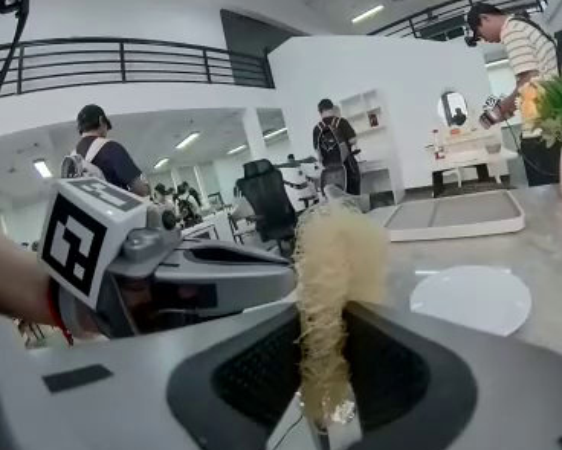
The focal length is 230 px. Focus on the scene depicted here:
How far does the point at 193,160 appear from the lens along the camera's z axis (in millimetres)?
4930

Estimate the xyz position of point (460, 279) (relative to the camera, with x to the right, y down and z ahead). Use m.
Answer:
(0.247, 0.089, 0.269)

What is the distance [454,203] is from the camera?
517mm

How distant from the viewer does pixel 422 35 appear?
3.131 m

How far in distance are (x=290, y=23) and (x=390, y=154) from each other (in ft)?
12.305

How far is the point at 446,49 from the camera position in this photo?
2282mm

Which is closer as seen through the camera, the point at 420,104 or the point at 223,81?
the point at 420,104

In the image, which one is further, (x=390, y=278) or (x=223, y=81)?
(x=223, y=81)

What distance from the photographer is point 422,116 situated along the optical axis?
9.172 feet

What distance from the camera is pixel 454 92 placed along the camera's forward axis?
242.4 cm

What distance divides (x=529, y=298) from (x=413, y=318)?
0.798 feet

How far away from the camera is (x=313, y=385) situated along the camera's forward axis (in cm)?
10.5

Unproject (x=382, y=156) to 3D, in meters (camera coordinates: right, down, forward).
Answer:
(1.599, -1.068, 3.304)

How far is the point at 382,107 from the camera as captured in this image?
3.068m

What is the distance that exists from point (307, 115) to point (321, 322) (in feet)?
14.123

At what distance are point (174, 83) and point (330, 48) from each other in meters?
2.687

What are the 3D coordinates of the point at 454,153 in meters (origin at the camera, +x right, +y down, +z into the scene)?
(1.114, -0.434, 1.177)

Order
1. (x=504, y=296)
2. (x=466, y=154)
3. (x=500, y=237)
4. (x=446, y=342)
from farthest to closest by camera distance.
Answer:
(x=466, y=154) > (x=500, y=237) > (x=504, y=296) > (x=446, y=342)

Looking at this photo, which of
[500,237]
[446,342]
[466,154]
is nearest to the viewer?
[446,342]

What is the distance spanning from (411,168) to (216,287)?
3713 millimetres

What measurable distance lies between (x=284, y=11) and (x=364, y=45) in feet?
7.796

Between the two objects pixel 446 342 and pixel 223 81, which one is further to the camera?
pixel 223 81

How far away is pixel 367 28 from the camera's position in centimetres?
405.3
